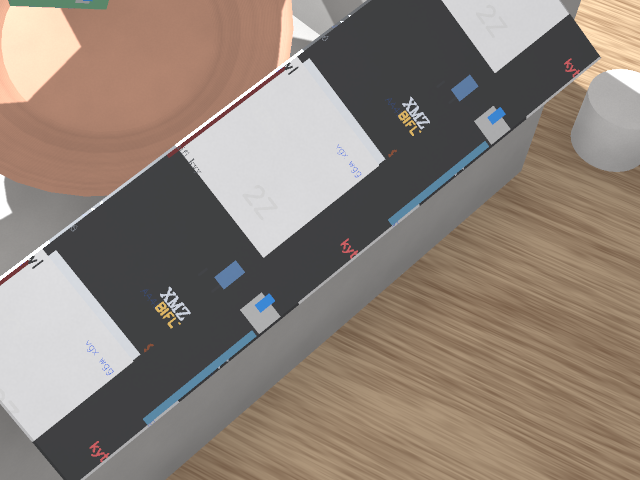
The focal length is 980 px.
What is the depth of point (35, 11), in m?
0.501
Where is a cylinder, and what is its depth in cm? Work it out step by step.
Position in the image: (610, 122)
Endpoints: (605, 71), (605, 170)
Size in the image = 170 - 71 = 99 px
True size ≈ 5.2 cm
Distance from the camera = focal length × true size / size in the image = 980 × 5.2 / 99 = 51.5 cm
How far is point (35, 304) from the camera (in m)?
0.258
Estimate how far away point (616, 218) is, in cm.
50.4
